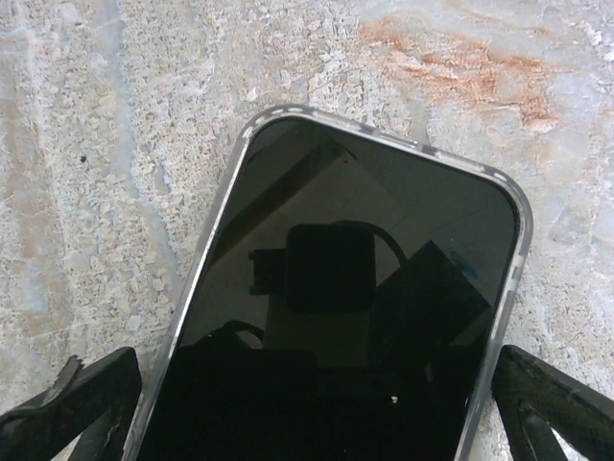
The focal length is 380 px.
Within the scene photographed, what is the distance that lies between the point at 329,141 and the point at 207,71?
42 mm

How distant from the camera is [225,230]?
0.305 feet

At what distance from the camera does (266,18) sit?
0.105 m

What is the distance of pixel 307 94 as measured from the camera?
0.339ft

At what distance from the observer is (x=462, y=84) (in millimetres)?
103

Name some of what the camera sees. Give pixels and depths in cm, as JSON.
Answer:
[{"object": "phone case", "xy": [393, 141], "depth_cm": 9.4}]

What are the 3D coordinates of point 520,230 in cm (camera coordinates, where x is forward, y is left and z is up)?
(9.1, -5.1, 0.0)

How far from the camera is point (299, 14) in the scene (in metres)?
0.105

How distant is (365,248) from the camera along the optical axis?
0.093 meters

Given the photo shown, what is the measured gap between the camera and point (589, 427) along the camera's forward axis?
6.3 cm

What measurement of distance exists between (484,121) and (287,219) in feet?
0.197

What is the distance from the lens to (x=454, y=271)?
9.2 cm

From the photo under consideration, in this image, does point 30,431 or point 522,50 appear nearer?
point 30,431

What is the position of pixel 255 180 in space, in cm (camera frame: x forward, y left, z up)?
(9.3, 1.4, 1.3)

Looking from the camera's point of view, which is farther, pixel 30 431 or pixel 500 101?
pixel 500 101

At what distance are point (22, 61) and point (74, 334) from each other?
0.257 feet

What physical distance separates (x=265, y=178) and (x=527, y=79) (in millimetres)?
77
